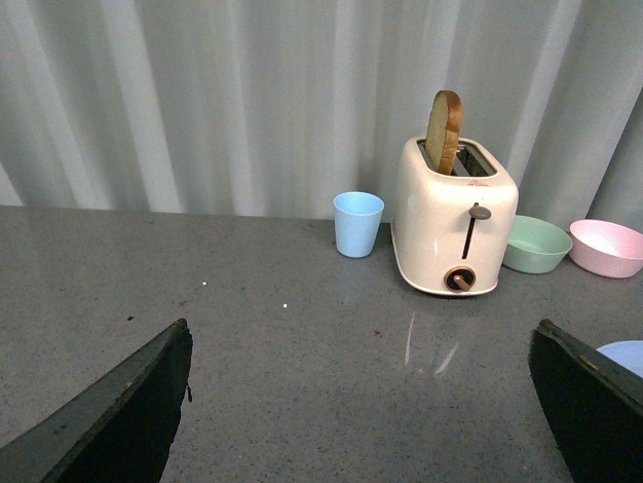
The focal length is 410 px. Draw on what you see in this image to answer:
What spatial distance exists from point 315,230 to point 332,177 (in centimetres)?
9.9

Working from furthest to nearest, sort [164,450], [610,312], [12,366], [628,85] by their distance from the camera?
[628,85]
[610,312]
[12,366]
[164,450]

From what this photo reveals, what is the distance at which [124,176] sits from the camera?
2.444 feet

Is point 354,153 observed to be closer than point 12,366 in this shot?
No

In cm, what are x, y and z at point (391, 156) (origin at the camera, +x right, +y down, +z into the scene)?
(11.9, -14.3, 69.4)

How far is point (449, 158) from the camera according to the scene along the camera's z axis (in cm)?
53.1

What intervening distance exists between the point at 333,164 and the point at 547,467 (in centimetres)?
49.9

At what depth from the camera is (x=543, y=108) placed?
2.108ft

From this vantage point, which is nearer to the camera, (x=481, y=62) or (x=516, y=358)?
(x=516, y=358)

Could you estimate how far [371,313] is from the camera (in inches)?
20.87

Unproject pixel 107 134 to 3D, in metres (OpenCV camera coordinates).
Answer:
(-0.368, -0.184, 0.703)

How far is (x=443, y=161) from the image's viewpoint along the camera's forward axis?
20.97 inches

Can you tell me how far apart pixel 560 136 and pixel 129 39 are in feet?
2.265

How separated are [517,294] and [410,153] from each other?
251 mm

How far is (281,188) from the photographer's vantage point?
73.7 cm

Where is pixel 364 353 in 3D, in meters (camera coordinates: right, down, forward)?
(0.049, 0.128, 0.470)

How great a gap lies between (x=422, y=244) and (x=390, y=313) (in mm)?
99

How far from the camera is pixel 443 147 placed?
527 millimetres

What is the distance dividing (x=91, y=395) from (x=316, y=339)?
1.404 feet

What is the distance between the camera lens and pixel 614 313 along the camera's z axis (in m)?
0.544

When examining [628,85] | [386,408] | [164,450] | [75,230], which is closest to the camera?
[164,450]

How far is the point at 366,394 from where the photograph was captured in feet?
1.380

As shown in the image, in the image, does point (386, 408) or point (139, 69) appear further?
point (139, 69)
